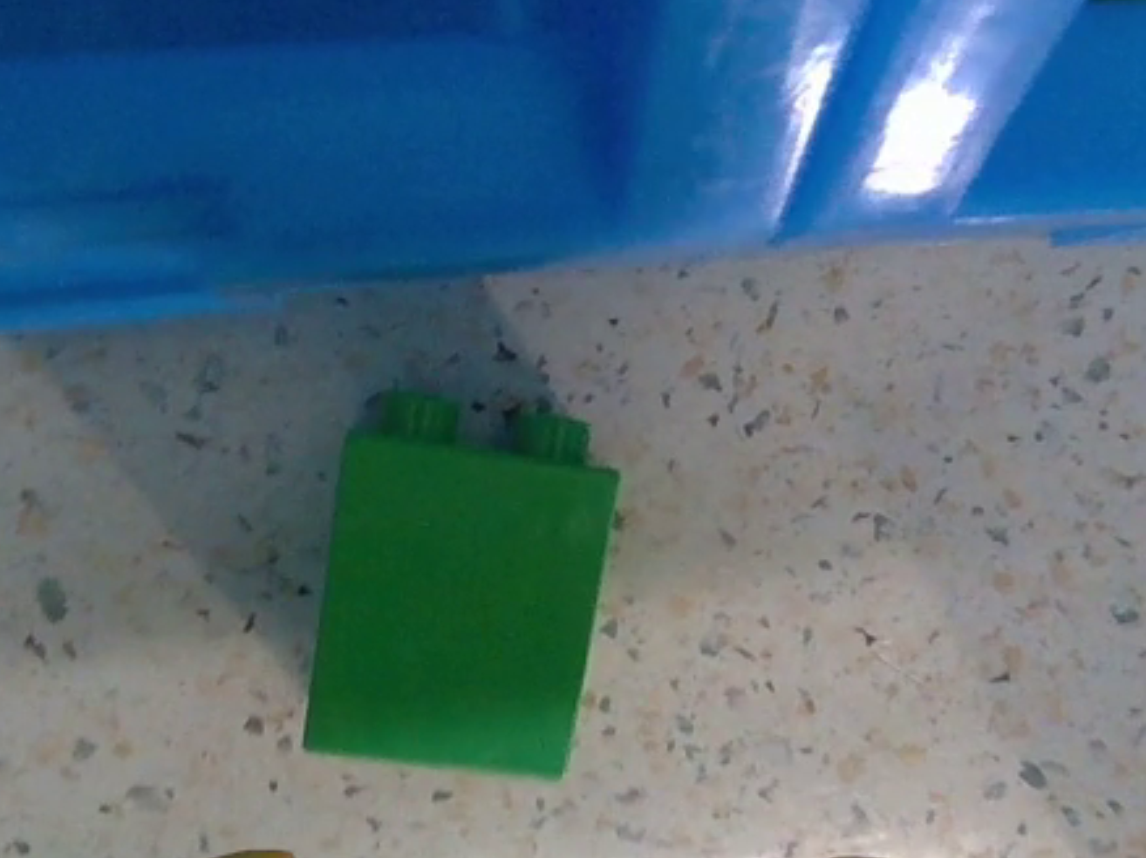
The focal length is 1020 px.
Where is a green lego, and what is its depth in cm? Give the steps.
Location: (461, 597)
Edge pixels: (437, 768), (484, 447)
Apparent span = √((484 - 437)² + (768 - 447)²) = 324 px
Real span ≈ 3.8 cm
Distance from the camera = focal length × real span / apparent span = 1020 × 3.8 / 324 = 12.0 cm
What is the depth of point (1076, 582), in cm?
14.2
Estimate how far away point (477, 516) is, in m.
0.115
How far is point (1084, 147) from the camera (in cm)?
7.4
